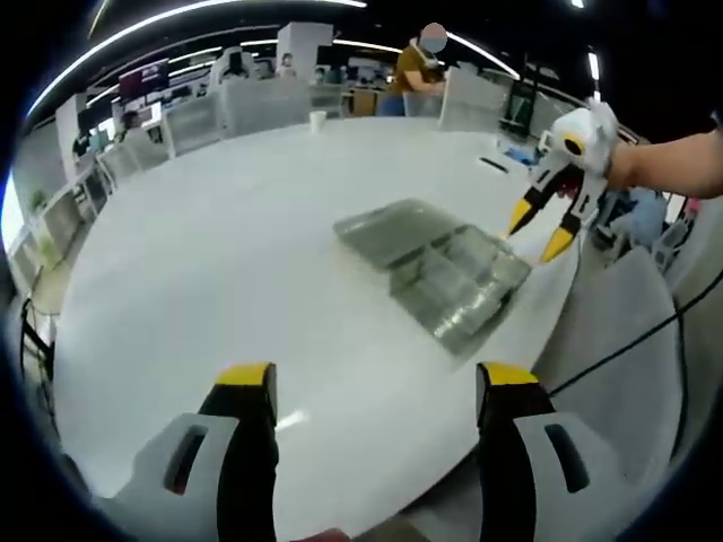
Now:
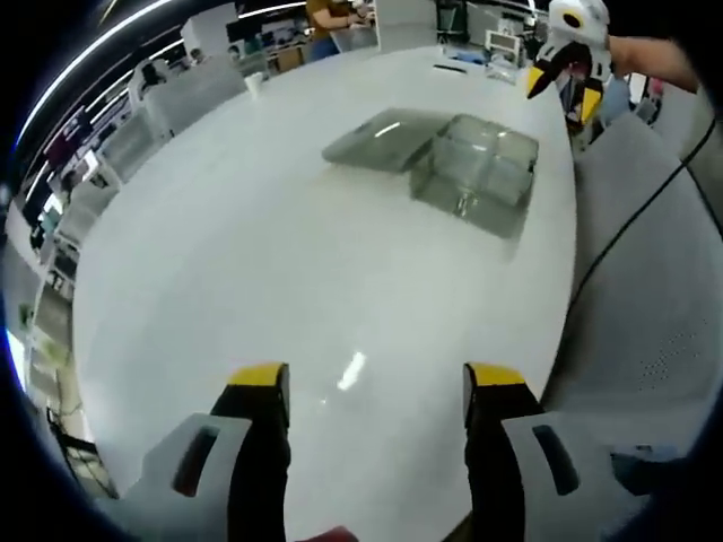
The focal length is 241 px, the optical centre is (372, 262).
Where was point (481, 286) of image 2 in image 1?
[410, 389]
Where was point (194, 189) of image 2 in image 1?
[226, 204]
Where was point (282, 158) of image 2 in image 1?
[304, 214]
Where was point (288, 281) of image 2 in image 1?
[263, 324]
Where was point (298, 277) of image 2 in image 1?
[272, 324]
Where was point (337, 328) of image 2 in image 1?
[282, 374]
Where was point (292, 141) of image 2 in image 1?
[319, 200]
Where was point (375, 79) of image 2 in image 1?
[420, 159]
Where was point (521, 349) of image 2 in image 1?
[421, 451]
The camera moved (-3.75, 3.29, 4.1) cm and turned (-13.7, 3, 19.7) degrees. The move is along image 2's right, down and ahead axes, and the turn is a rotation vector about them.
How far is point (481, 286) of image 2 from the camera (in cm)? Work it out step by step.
In image 1: (410, 389)
Lens distortion: too large to triangulate
Depth by eye ≈ 18.8 cm
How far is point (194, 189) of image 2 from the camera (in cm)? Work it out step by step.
In image 1: (226, 204)
Lens distortion: too large to triangulate
Depth by eye ≈ 32.8 cm
